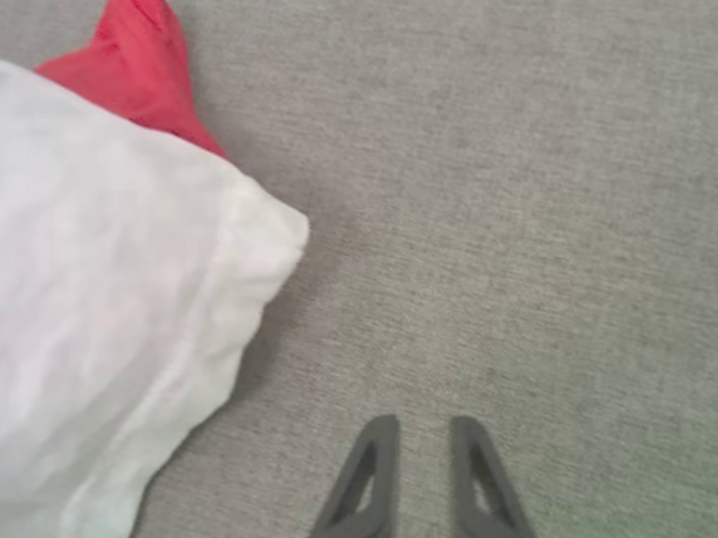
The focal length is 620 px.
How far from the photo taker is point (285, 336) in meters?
0.181

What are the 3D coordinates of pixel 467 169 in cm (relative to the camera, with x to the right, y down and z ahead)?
(3.3, -3.0, 18.7)

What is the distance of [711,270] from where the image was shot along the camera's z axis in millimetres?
157

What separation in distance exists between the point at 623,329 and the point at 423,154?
8.0 centimetres

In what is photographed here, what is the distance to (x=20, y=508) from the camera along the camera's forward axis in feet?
0.416

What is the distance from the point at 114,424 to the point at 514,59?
158mm

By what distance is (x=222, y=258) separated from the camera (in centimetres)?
13.4

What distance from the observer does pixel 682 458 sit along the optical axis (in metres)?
0.140

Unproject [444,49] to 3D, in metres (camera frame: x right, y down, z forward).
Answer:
(0.029, -0.072, 0.209)

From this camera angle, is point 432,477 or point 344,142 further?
point 344,142

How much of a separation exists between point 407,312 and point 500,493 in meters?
0.092

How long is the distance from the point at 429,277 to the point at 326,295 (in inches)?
1.21

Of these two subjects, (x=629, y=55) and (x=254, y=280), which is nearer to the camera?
(x=254, y=280)

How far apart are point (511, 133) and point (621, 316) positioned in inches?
2.61

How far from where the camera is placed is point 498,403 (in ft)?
0.513

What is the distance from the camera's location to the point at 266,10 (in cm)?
23.9

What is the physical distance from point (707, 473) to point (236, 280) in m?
0.119

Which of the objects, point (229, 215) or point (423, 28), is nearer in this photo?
point (229, 215)

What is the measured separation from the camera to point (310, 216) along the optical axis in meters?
0.195

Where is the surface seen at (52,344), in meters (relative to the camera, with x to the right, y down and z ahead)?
(-0.058, 0.015, 0.122)

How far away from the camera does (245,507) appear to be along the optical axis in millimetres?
164
